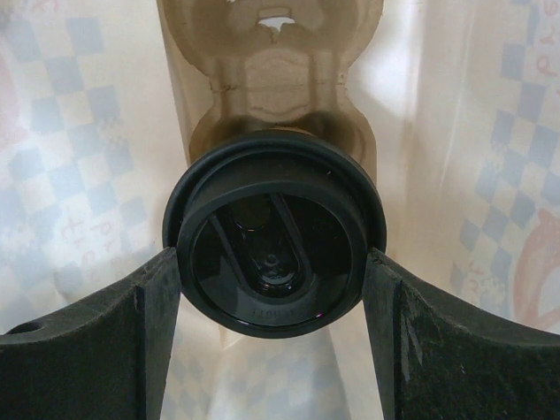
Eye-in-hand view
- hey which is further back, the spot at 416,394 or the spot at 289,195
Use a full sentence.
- Depth comparison of the spot at 416,394 and the spot at 289,195: the farther is the spot at 289,195.
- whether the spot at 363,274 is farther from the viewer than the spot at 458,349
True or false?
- true
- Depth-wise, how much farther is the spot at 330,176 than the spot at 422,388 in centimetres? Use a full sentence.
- Relative to the spot at 422,388, the spot at 330,176 is further back by 5.9 cm.
